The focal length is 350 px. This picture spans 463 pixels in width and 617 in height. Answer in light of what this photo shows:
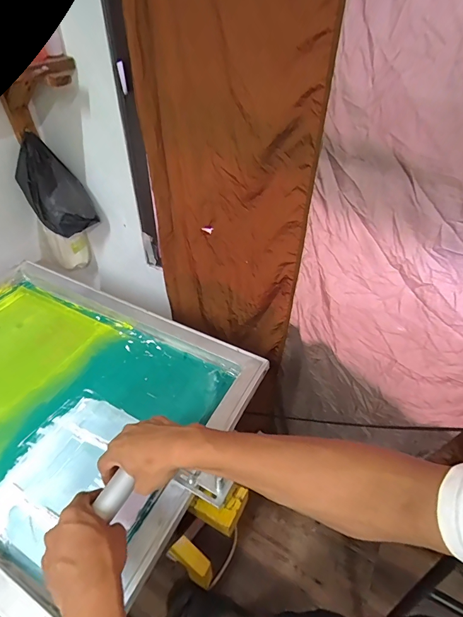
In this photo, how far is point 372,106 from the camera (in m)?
0.495

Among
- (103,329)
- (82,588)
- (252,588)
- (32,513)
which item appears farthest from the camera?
(252,588)

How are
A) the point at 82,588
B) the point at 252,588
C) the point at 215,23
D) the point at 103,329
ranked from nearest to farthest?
the point at 82,588 → the point at 215,23 → the point at 103,329 → the point at 252,588

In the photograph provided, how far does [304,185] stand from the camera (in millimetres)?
623

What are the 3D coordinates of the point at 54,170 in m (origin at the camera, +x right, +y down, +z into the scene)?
(-0.440, -0.343, 0.874)

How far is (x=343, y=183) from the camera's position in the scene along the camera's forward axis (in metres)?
0.569

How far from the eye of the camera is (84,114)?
802 millimetres

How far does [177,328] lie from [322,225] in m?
0.336

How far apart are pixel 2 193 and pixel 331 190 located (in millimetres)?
858

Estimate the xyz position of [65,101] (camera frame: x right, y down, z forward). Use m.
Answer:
(-0.380, -0.474, 0.806)

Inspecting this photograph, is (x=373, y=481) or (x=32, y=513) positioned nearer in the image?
(x=373, y=481)

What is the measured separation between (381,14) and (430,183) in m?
0.217

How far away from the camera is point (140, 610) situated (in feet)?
3.442

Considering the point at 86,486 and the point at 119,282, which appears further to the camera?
the point at 119,282

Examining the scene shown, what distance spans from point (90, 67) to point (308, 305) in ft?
2.197

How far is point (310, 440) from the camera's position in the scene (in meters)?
0.355

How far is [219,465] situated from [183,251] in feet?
2.057

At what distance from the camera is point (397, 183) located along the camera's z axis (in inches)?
20.53

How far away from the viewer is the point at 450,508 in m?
0.258

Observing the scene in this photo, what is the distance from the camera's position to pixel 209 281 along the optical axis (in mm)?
930

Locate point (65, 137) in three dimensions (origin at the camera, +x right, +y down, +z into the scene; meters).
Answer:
(-0.413, -0.426, 0.877)

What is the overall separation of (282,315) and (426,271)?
343 millimetres

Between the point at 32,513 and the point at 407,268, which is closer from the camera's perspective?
the point at 32,513
